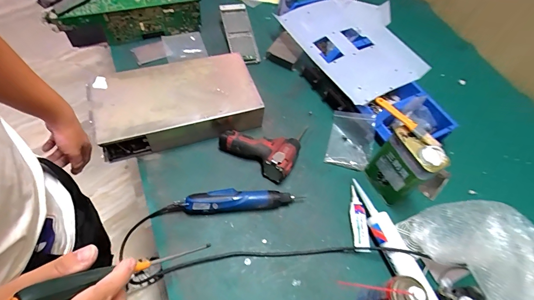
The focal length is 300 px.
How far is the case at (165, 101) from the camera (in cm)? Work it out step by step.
Edge pixels: (92, 122), (255, 85)
True span across the line of sight ~ 43.0 cm
Span in the image = sqrt((255 - 92)**2 + (122 - 85)**2) = 167 px
Distance = focal length * true span / span in the image = 300 * 43.0 / 167 = 77.2 cm
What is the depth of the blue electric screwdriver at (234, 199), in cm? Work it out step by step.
Edge pixels: (181, 206), (300, 197)
True span across the line of sight ~ 27.0 cm
Span in the image = sqrt((300 - 181)**2 + (206 - 197)**2) = 119 px
Distance = focal length * true span / span in the image = 300 * 27.0 / 119 = 68.1 cm
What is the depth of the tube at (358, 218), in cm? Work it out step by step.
Edge pixels: (352, 185), (362, 252)
True span across the line of sight ~ 15.8 cm
Span in the image = sqrt((362 - 352)**2 + (252 - 185)**2) = 68 px
Distance = focal length * true span / span in the image = 300 * 15.8 / 68 = 69.7 cm
